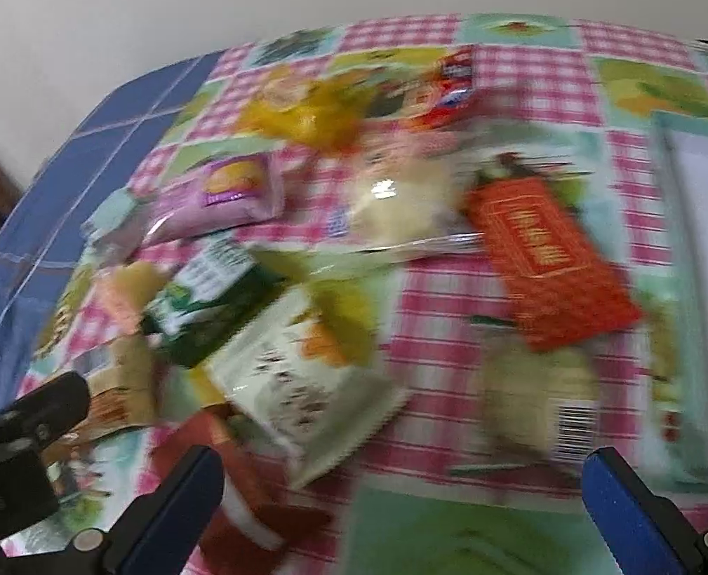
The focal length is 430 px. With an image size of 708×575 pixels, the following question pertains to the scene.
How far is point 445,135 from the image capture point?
0.217 m

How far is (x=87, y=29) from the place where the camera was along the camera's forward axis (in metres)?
0.571

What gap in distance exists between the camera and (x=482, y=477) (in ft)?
0.533

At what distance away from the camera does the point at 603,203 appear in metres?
0.227

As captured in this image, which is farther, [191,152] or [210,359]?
[191,152]

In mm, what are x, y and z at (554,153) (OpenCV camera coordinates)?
(133, -94, 260)

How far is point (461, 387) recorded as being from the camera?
189 millimetres

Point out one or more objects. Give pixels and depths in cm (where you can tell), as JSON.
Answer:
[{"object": "checked tablecloth", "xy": [531, 571], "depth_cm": 13.3}, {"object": "tray", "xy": [685, 221]}]

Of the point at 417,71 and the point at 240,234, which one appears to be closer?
the point at 240,234

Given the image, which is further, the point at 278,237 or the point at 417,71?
the point at 417,71

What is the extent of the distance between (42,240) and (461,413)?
46.1 centimetres

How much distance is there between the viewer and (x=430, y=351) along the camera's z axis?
20.3cm

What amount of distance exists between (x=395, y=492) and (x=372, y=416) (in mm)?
35

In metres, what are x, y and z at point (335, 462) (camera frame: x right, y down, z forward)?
(-0.008, 0.071, 0.167)

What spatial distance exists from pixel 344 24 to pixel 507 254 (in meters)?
0.403

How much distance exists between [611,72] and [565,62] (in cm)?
4.3

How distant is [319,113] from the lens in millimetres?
285

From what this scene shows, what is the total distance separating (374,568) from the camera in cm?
14.9
